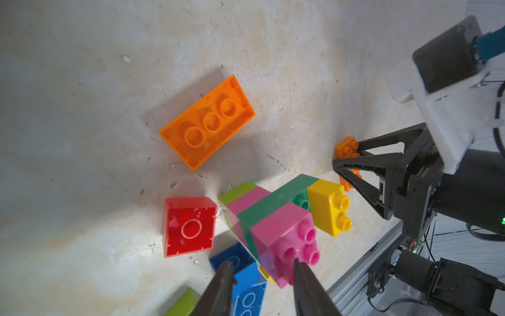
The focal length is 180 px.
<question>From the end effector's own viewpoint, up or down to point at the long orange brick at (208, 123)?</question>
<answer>up</answer>
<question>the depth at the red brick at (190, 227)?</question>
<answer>11.9 cm</answer>
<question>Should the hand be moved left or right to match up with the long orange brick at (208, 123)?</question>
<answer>left</answer>
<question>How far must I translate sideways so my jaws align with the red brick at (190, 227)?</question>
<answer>left: 4.6 cm</answer>
